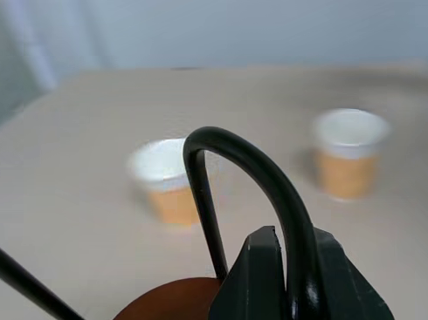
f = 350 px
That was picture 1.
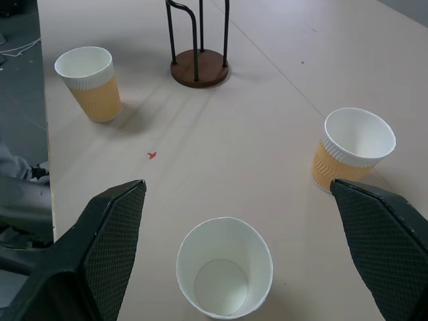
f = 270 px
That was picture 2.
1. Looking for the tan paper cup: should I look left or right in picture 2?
left
